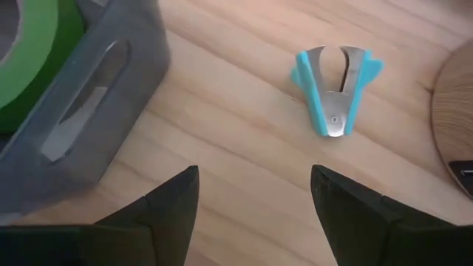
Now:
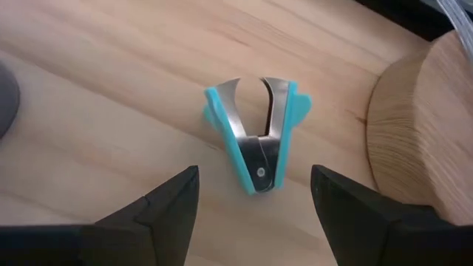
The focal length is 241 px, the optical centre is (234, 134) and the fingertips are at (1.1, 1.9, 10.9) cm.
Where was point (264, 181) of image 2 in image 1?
[336, 127]
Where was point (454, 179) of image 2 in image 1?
out of view
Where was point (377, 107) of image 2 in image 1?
[446, 77]
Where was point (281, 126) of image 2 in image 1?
[354, 84]
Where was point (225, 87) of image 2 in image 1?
[312, 52]
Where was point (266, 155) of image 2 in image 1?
[340, 107]
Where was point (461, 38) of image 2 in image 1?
out of view
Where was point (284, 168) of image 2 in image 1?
[353, 118]
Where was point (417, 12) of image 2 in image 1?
out of view
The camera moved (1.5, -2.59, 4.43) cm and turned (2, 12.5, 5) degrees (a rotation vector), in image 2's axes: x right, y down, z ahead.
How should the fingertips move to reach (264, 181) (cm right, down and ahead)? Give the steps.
Same point in image 1: (336, 127)
Lens distortion: small
Without the rotation = (336, 127) rotated by (-2, -12.5, -5) degrees = (278, 130)
Parallax in y = 130 - 181 = -51 px
Pixels from centre = 130 - 134 = -4 px
Depth = (focal length * move down - pixels from centre * move ahead) / parallax = (241 * (-2.59) - (-4) * 4.43) / (-51) = (-624.19 - (-17.72)) / (-51) = -606.47 / (-51) = 11.9 cm
Right of the camera = (x - centre x) * depth / focal length = (264 - 234) * 11.9 / 241 = 1.5 cm
Down from the camera = (y - centre y) * depth / focal length = (181 - 134) * 11.9 / 241 = 2.3 cm
From the fingertips = (right, down, depth) - fingertips = (1.5, 2.3, 11.9) - (1.1, 1.9, 10.9) = (0.4, 0.4, 1.0) cm
Is that point where the fingertips would close? maybe
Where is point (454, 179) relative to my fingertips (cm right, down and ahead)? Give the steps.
Same point in image 1: out of view, so can't triangulate
Depth ≈ 11.4 cm
Right of the camera ≈ 10.6 cm
Down from the camera ≈ 2.1 cm
From the fingertips = (right, down, depth) - fingertips = (10.6, 2.1, 11.4) - (1.1, 1.9, 10.9) = (9.5, 0.2, 0.5) cm
Is that point where the fingertips would close? no
